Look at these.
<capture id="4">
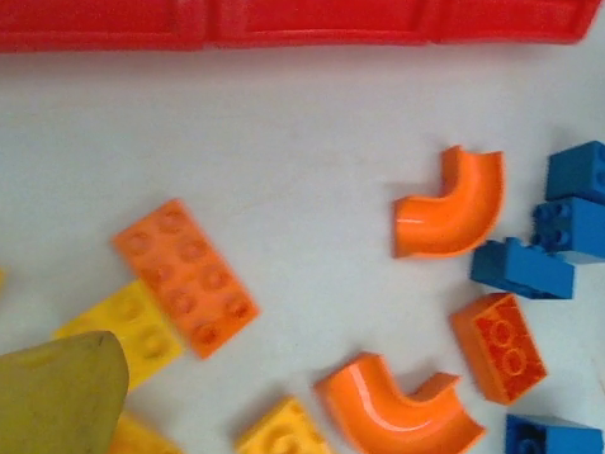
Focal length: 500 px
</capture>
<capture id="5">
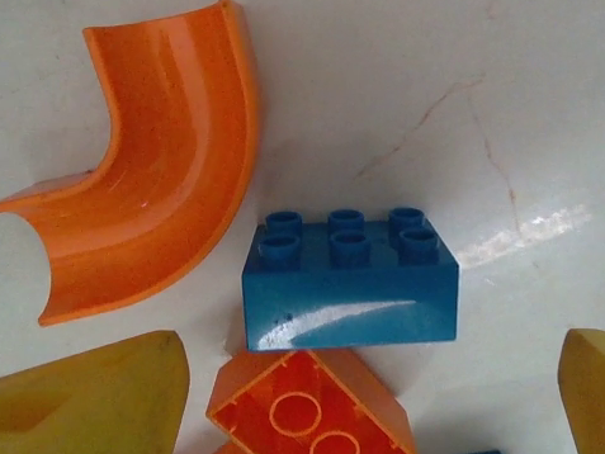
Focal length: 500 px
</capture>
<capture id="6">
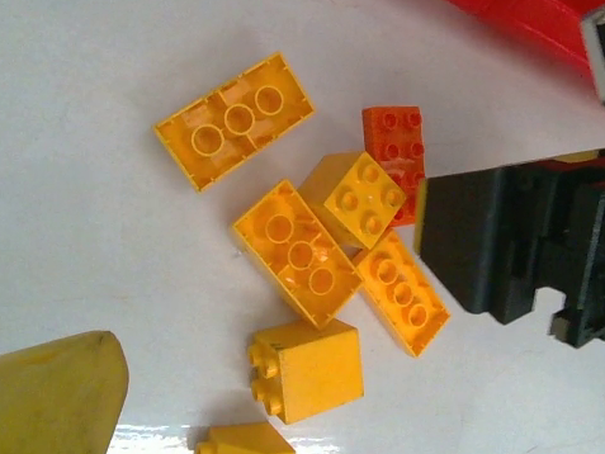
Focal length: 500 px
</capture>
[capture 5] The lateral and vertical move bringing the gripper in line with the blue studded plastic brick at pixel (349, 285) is 0.005 m left and 0.002 m up.
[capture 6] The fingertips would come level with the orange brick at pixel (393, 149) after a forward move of 0.170 m.
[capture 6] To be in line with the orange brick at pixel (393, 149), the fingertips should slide 0.012 m right.
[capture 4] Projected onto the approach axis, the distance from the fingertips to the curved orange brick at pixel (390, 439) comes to 0.084 m.
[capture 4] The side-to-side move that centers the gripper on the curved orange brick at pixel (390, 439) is 0.010 m right.
